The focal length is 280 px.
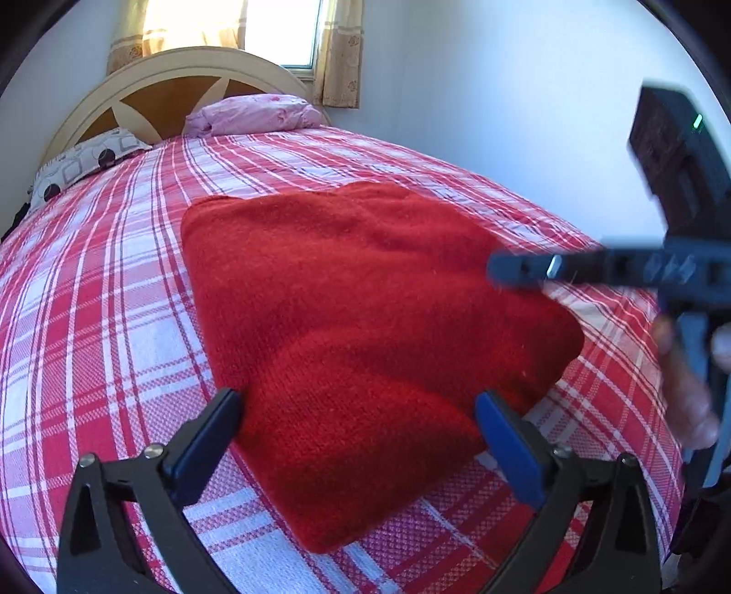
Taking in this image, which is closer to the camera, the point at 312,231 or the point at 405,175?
the point at 312,231

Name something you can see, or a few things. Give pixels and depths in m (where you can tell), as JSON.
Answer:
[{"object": "red cloth", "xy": [365, 320], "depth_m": 0.127}, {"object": "bed", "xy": [91, 320]}]

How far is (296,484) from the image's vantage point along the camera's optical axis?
0.082 meters

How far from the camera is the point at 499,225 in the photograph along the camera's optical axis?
1.266 ft

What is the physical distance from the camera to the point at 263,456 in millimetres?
91

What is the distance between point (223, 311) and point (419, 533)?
0.143 m

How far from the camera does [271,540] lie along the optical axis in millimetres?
89

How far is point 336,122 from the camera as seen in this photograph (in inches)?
60.22

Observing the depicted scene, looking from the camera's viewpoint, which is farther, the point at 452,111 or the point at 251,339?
the point at 452,111

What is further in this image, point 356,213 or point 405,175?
point 405,175

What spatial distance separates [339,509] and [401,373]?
0.193 ft

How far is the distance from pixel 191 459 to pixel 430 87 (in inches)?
81.32

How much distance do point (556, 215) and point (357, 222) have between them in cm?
64.4

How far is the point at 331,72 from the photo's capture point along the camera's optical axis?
4.000 ft

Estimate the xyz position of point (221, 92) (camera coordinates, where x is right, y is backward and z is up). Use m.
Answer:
(-0.729, -1.023, 1.175)

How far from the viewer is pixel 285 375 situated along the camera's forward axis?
10.9 cm

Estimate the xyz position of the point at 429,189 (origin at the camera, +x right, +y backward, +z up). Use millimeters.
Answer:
(130, -455, 217)

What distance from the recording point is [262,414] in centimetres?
10.0
